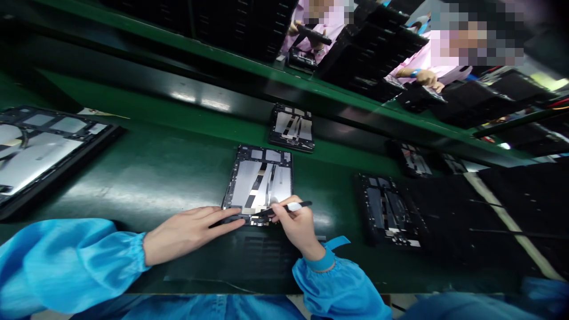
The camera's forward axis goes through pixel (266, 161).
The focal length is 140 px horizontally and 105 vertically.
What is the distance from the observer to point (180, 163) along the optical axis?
0.326m

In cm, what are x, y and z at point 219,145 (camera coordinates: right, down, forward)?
(-13.0, -5.8, 39.0)

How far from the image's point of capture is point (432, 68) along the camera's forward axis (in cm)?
89.0

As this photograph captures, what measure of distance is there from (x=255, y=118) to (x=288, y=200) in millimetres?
371

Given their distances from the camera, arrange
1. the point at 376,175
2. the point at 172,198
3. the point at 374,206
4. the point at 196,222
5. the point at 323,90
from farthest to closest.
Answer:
the point at 323,90 → the point at 376,175 → the point at 374,206 → the point at 172,198 → the point at 196,222

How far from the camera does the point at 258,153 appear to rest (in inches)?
14.69

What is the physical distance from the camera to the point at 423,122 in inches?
39.71

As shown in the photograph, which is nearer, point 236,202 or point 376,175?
point 236,202

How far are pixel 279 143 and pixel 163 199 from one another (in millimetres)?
332

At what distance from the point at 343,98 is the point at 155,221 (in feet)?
3.357

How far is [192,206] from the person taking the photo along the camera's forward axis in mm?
288

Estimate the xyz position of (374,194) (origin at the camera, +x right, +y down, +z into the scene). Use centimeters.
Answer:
(32.3, 13.1, 42.1)

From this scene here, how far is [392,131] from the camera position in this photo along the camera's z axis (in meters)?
1.026

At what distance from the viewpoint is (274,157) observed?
38.0 centimetres

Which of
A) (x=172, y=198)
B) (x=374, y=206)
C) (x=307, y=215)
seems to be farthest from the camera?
(x=374, y=206)

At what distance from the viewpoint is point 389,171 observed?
52.9 centimetres

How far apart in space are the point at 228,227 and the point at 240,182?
114 mm

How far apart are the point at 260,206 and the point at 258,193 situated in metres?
0.037

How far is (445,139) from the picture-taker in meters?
1.054

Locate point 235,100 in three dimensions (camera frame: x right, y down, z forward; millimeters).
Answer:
(-110, -284, 500)

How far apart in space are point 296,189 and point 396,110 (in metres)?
1.143

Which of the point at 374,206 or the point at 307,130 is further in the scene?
the point at 307,130

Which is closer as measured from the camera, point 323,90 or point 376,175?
point 376,175
